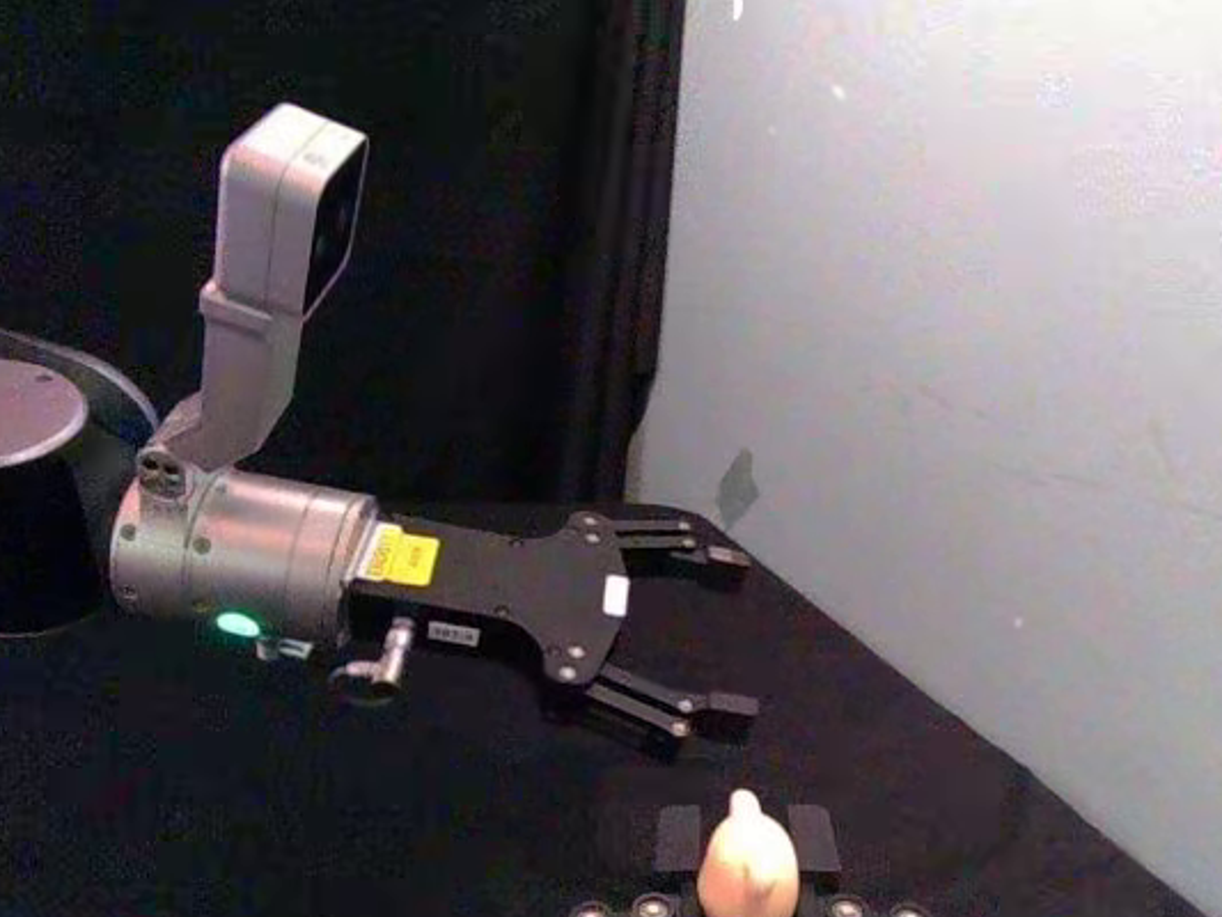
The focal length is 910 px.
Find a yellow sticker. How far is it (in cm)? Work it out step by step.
Pixel: (397, 558)
Edges: (370, 548), (433, 569)
Size in pixels = √((433 − 370)² + (569 − 548)²) = 66 px
True size ≈ 2.4 cm
Distance from the camera = focal length × true size ÷ size in pixels = 910 × 2.4 ÷ 66 = 33.1 cm
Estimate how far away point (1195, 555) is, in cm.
43.3
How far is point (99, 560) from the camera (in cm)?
30.5
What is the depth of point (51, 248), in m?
0.718
